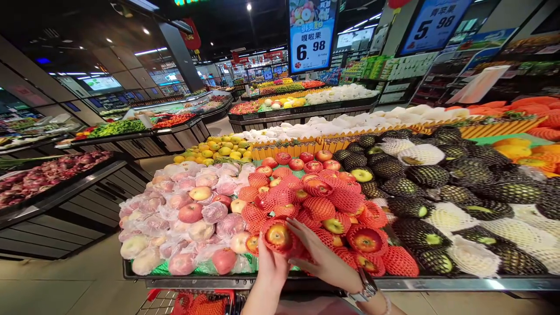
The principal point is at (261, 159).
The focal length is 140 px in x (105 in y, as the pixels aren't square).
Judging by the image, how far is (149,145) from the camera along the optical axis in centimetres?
345.3

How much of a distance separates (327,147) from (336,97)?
2.262 meters

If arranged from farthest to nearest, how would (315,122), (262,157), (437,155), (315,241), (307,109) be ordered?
(307,109) > (315,122) > (262,157) > (437,155) > (315,241)

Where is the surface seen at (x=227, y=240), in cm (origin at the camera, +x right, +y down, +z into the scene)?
(-11.7, 37.3, 47.9)

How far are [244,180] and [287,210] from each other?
0.267 metres

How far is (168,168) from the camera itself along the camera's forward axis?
80.2 centimetres

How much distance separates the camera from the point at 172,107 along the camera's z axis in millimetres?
5632

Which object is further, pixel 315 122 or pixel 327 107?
pixel 327 107

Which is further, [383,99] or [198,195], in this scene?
[383,99]

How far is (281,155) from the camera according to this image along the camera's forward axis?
0.742 meters

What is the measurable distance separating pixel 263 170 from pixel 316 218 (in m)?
0.356

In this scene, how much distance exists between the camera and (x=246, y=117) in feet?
8.022

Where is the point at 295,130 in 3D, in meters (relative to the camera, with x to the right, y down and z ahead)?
(0.242, -0.279, 0.990)

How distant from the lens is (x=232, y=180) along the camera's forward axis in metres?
0.635

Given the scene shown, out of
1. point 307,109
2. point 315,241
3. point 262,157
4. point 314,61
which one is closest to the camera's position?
point 315,241

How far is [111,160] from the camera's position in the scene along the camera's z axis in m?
1.759

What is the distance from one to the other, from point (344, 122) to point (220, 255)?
1226 mm

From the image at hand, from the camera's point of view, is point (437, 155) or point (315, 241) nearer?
point (315, 241)

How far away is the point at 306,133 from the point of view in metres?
0.876

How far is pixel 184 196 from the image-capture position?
21.82 inches

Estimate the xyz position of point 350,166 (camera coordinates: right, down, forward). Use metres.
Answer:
(0.395, 0.044, 0.614)

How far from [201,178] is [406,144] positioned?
2.858 feet

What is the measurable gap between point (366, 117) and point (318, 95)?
1.854 meters
